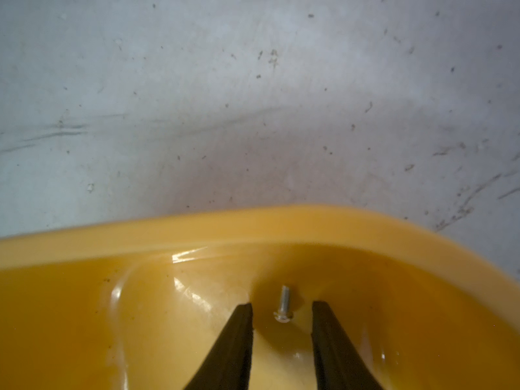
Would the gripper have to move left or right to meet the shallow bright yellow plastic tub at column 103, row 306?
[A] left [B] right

[A]

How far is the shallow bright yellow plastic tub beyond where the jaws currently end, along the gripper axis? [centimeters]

0.9 centimetres

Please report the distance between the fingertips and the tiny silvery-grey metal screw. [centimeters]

0.4 centimetres

